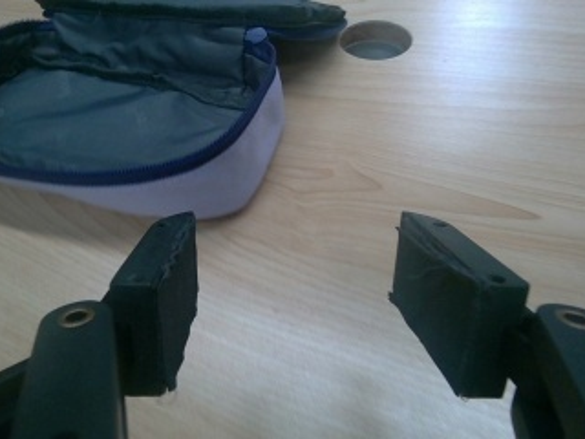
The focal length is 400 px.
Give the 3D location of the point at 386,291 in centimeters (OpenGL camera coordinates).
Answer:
(4.0, -3.1, -17.3)

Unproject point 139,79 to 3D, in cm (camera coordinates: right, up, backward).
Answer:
(-10.2, 9.3, -25.6)

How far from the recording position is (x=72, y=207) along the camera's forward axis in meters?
0.208

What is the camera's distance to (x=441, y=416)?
0.145 metres

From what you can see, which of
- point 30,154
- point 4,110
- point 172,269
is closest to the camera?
point 172,269

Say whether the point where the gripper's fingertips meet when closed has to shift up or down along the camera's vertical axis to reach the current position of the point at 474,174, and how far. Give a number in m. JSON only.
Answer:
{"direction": "up", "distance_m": 0.029}

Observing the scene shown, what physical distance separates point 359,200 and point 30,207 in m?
0.179

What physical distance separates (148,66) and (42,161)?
93 millimetres

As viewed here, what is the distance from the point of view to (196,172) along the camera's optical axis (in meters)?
0.170

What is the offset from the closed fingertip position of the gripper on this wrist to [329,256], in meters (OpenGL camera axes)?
(0.017, -0.011, -0.071)

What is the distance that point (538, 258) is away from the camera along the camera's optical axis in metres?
0.180

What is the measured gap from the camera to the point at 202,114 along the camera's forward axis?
0.236 meters

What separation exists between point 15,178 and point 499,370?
214 millimetres

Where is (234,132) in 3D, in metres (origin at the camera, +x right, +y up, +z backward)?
(-0.025, 0.038, -0.171)

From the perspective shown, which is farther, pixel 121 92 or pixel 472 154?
pixel 121 92

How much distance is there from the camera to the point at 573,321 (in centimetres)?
7.0

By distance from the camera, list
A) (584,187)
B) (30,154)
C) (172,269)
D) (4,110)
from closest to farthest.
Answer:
(172,269) < (584,187) < (30,154) < (4,110)

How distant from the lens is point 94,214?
0.204 metres

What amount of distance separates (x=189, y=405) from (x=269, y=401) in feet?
0.102

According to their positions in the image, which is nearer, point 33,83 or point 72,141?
point 72,141

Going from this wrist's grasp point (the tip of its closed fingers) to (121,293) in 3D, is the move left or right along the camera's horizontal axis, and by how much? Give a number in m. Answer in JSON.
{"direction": "left", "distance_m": 0.030}

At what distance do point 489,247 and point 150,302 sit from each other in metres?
0.161

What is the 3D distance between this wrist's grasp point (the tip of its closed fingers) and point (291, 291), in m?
0.067

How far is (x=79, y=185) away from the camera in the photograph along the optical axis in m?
0.175

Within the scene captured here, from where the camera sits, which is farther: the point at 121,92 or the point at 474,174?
the point at 121,92

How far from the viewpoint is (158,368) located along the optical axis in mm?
71

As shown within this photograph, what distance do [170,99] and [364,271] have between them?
0.160 metres
